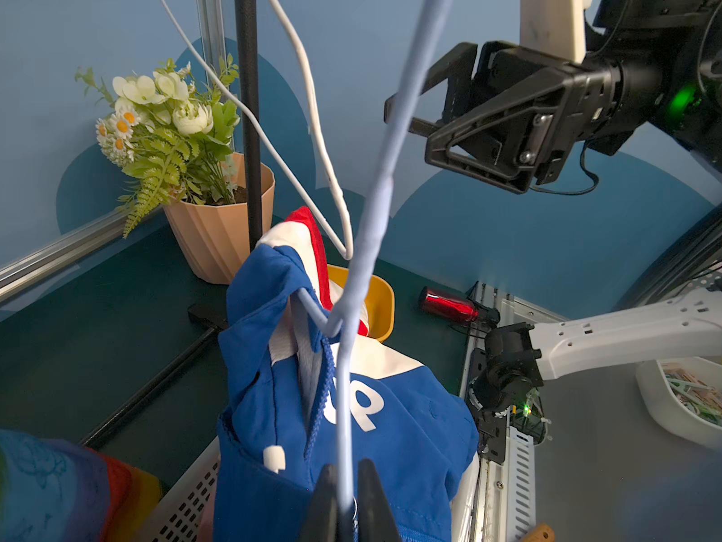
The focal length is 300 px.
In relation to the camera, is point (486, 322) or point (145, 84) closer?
point (145, 84)

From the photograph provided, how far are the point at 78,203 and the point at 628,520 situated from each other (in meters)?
1.001

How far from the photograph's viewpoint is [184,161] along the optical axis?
0.385 m

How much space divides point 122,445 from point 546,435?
633 millimetres

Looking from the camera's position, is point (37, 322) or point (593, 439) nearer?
point (37, 322)

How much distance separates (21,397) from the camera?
1.225ft

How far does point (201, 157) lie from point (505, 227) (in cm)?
59.7

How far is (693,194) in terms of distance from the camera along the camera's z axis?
1.853ft

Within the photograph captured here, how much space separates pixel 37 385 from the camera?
387mm

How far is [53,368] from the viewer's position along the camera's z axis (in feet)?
1.336

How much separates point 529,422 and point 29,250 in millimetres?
859

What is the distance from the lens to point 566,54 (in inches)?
7.95

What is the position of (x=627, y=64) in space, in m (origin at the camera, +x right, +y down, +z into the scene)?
(0.174, -0.126, 0.218)

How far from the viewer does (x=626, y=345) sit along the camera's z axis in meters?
0.390

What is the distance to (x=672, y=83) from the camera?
23.3cm

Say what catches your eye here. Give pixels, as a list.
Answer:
- pale blue hanger (369, 220)

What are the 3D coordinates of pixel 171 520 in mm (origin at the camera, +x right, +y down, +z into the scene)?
(-180, 220, 264)

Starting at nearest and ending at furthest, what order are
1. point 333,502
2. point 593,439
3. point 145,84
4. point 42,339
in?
point 333,502 → point 145,84 → point 42,339 → point 593,439
